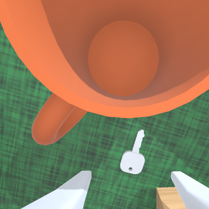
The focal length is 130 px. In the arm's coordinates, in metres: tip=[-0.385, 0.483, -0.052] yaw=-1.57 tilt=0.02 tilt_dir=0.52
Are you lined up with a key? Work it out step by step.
Key: pixel (134, 157)
Going straight down, the gripper lands at: (129, 159)
Offset right in the picture ~ 0.005 m
Offset up in the picture ~ 0.003 m
Picture right, in the arm's axes = (cos(yaw), sin(yaw)) = (cos(-1.57), sin(-1.57)) = (0.001, -1.000)
Picture up, in the arm's axes = (-sin(yaw), cos(yaw)) = (1.000, 0.001)
Move = offset right * picture right + offset up * picture up = 0.005 * (0.001, -1.000) + 0.003 * (1.000, 0.001) = (0.003, -0.005) m
Goal = tip + move = (-0.385, 0.483) + (0.003, -0.005) = (-0.382, 0.478) m
Length of the move = sqrt(0.003**2 + (-0.005)**2) = 0.006 m
Lined up (within 0.02 m)? 0.006 < 0.02, so yes
